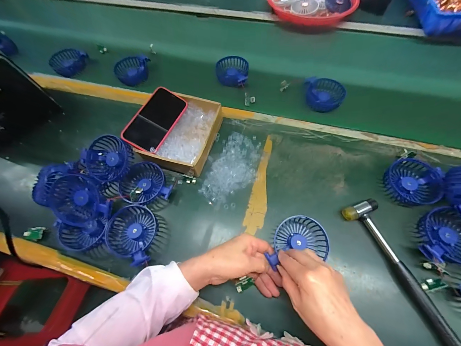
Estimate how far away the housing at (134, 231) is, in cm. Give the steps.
Edge pixels: (132, 204), (132, 265)
True span across the view ≈ 11.8 cm
Span in pixels = 265 − 204 = 61 px
Focal length ≈ 200 px
Depth = focal length × true span ÷ span in pixels = 200 × 11.8 ÷ 61 = 38.7 cm
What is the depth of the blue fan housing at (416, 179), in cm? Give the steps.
Edge pixels: (382, 182), (443, 182)
True span across the view ≈ 11.8 cm
Span in pixels = 443 − 382 = 61 px
Depth = focal length × true span ÷ span in pixels = 200 × 11.8 ÷ 61 = 38.7 cm
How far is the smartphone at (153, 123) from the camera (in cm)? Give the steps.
Edge pixels: (173, 93), (135, 147)
True span across the view ≈ 14.6 cm
Span in pixels = √((173 − 135)² + (147 − 93)²) = 66 px
Depth = focal length × true span ÷ span in pixels = 200 × 14.6 ÷ 66 = 44.2 cm
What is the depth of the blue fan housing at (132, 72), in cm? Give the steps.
Edge pixels: (113, 70), (148, 70)
True span across the view ≈ 10.2 cm
Span in pixels = 148 − 113 = 35 px
Depth = focal length × true span ÷ span in pixels = 200 × 10.2 ÷ 35 = 58.3 cm
